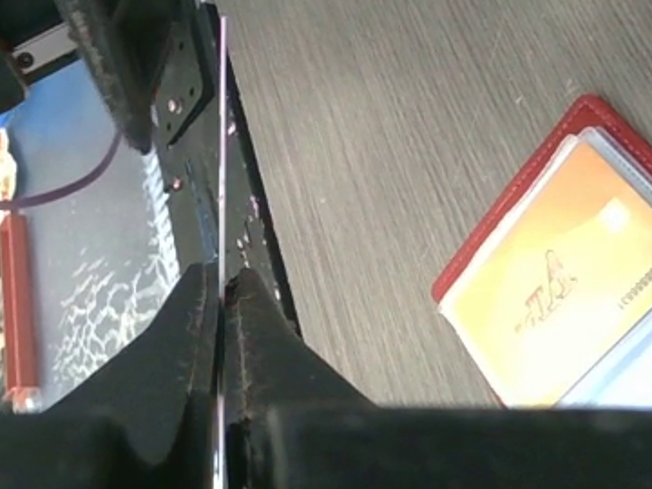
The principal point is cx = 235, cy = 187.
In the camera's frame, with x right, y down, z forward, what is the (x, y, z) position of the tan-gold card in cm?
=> (11.0, 3.0, 25.9)
